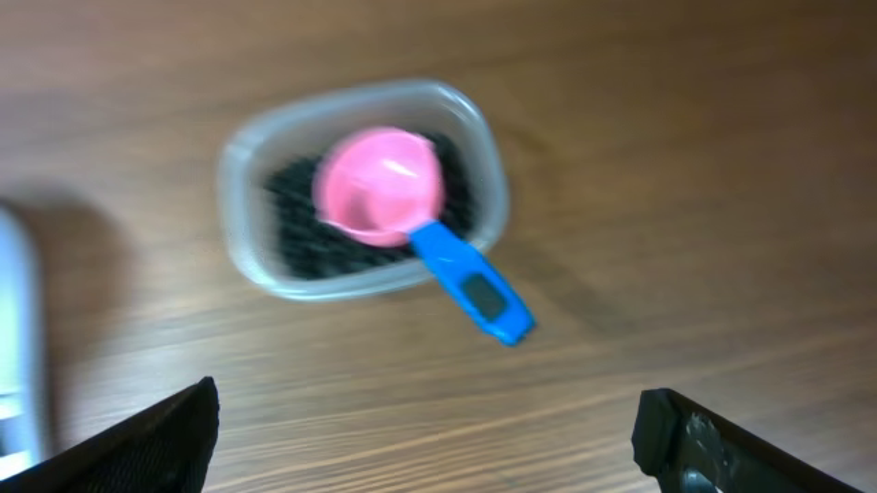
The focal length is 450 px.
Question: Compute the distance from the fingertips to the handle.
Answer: Roughly 14cm.

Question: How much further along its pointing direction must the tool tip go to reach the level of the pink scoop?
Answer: Roughly 22cm.

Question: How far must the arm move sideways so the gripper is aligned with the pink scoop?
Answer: Left by 4cm.

